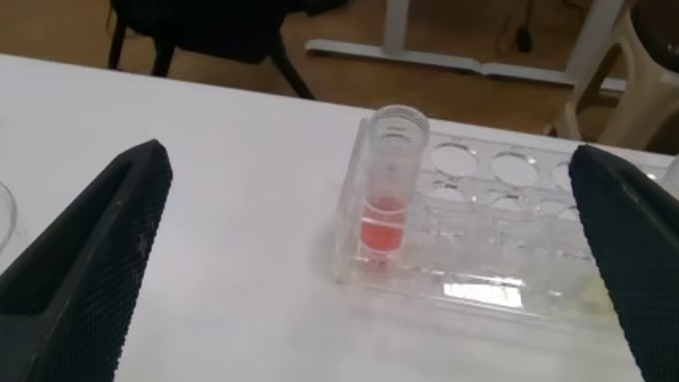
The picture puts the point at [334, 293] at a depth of 33.3 cm.
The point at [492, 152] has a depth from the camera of 33.1 cm.
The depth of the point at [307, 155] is 41.4 cm.
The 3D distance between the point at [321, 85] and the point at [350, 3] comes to 53.7 cm.
